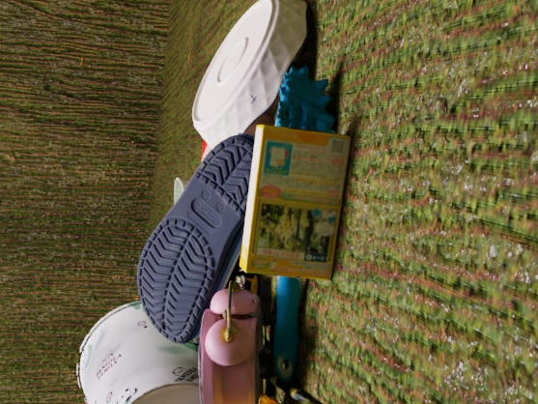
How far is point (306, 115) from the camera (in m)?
0.888
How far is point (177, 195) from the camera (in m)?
1.237
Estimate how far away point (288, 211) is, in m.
0.826
